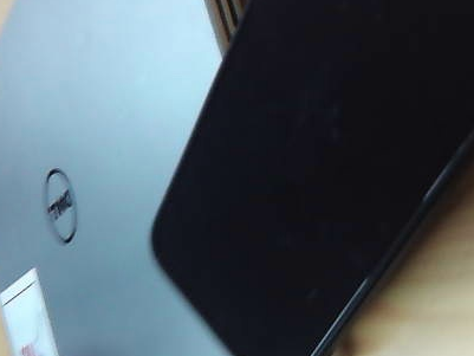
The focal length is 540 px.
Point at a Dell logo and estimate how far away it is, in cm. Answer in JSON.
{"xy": [59, 192], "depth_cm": 28.9}
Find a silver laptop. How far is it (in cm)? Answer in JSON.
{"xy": [101, 68], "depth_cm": 23.5}
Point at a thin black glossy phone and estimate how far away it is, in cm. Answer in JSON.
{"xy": [367, 78], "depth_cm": 13.6}
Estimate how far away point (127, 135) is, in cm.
22.9
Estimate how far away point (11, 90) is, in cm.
31.4
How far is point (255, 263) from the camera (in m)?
0.17
